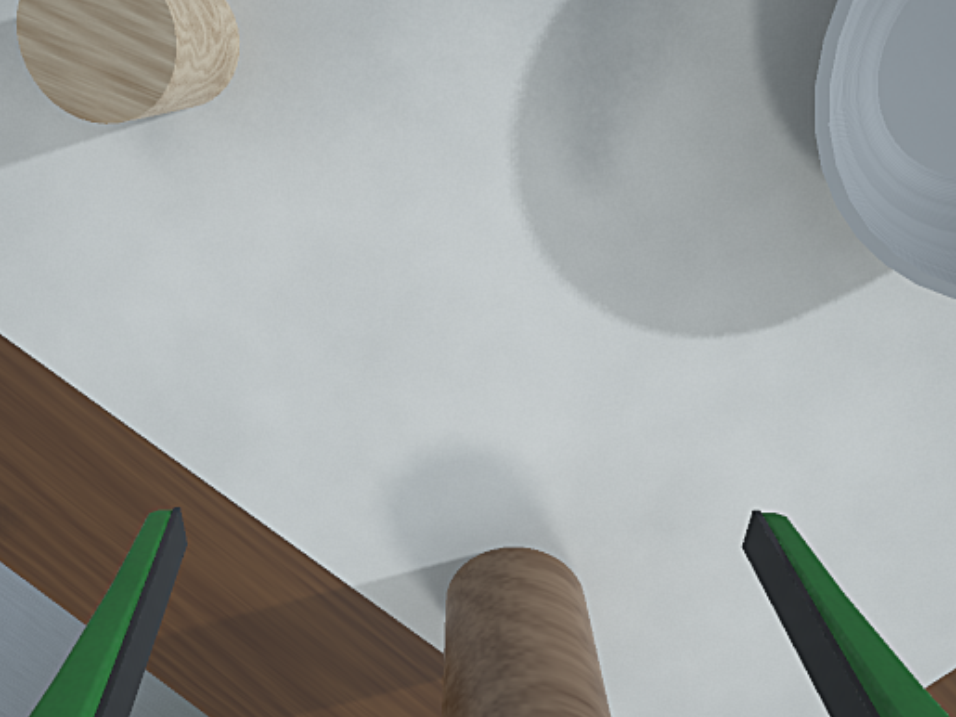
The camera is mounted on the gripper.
**Question:** Depth estimate for the cylinder @ [123, 36], please. (in cm) Leave out the unit.
**Answer:** 15.9

**Question:** Depth estimate for the cylinder @ [522, 680], please. (in cm) Leave out the unit.
**Answer:** 19.8

**Question:** Depth estimate for pixel [479, 716], please. (in cm) Leave out the unit.
**Answer:** 19.3

**Question:** Depth estimate for pixel [819, 251], please. (in cm) Leave out the unit.
**Answer:** 20.8

**Question:** Tell me the horizontal and vertical moves to align the end effector with the cylinder @ [123, 36]. (in cm) Leave out the unit. Count right and down as positive.
**Answer:** (-7.0, -7.1)

**Question:** what sideways move puts the gripper in line with the cylinder @ [522, 680], in cm? Leave out the unit. Use signs: + is right.
**Answer:** +2.1

**Question:** Pixel [819, 251] — how much sideways and how much up or down to line up, in cm? Leave out the unit. Use signs: + is right and down.
**Answer:** (+10.2, -1.3)

**Question:** What's the sideways correction so the jaws line up with pixel [479, 716], in cm? Leave out the unit. Use signs: + is right.
**Answer:** +1.0

